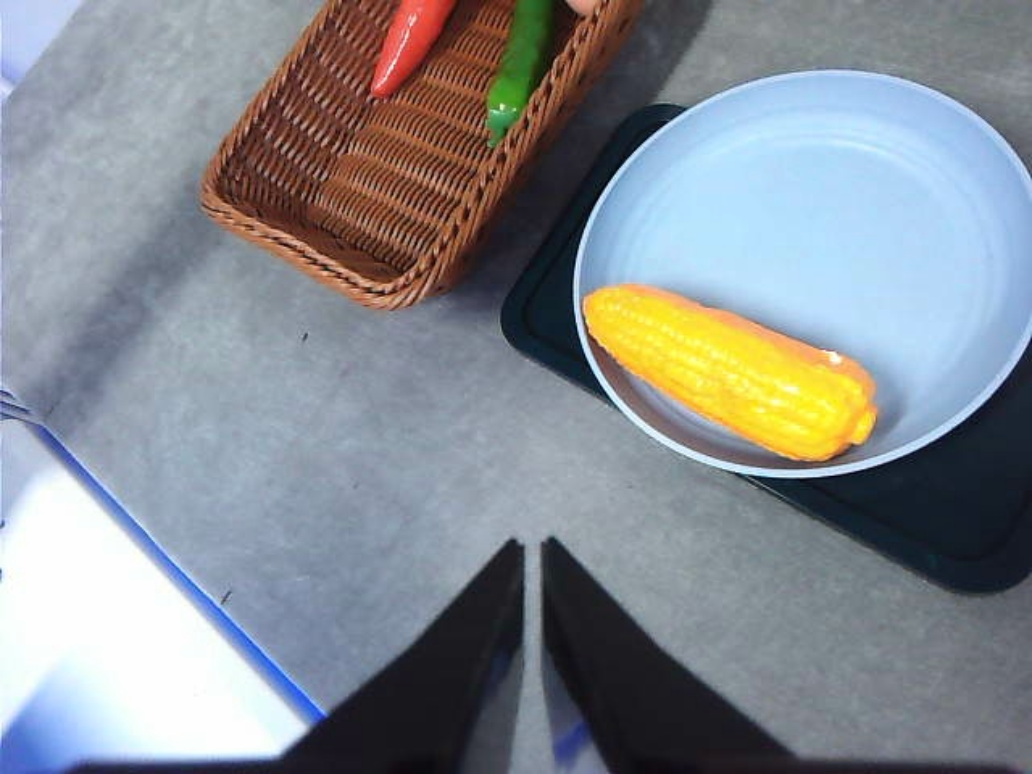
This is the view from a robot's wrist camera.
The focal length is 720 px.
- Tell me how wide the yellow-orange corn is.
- Looks like 5 centimeters.
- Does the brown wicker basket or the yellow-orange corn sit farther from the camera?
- Probably the brown wicker basket.
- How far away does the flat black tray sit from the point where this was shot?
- About 29 centimeters.
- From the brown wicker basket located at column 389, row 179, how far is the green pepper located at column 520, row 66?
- About 11 centimeters.
